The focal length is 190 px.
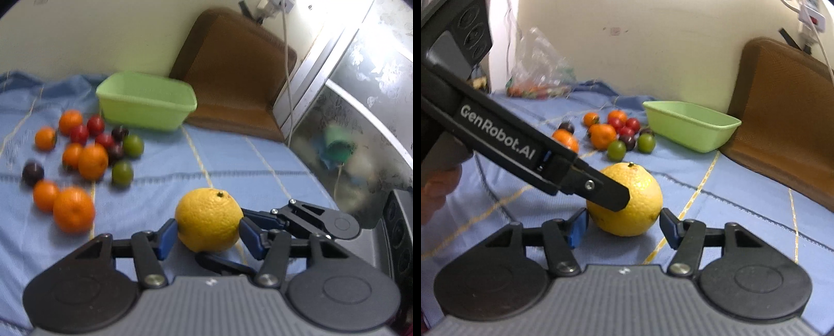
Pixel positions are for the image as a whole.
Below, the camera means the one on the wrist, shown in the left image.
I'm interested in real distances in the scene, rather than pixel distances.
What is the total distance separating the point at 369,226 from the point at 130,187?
0.658 meters

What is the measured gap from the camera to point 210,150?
13.12 inches

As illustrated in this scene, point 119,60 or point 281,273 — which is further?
point 119,60

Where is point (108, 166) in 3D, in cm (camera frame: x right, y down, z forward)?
(-12.7, -1.3, 21.2)

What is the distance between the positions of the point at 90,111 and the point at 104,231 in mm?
240

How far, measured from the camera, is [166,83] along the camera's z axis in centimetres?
38.5

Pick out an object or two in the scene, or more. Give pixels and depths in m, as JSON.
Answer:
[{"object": "blue bedsheet", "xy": [232, 160], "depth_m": 0.337}, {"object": "green tub", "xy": [146, 103], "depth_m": 0.257}]

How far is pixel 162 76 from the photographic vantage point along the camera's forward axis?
1.311ft

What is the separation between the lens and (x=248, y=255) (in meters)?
0.209

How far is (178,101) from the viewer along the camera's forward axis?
387mm

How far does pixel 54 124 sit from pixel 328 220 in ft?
1.254

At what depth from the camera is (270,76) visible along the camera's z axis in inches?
19.66

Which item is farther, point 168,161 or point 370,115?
point 370,115

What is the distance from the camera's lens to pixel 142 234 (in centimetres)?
9.8

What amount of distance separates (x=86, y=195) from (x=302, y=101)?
679mm

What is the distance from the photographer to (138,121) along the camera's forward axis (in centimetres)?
28.4

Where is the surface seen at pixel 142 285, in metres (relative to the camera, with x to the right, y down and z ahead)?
(-0.025, 0.039, 0.058)

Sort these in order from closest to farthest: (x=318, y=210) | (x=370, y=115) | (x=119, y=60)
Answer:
(x=318, y=210) < (x=119, y=60) < (x=370, y=115)
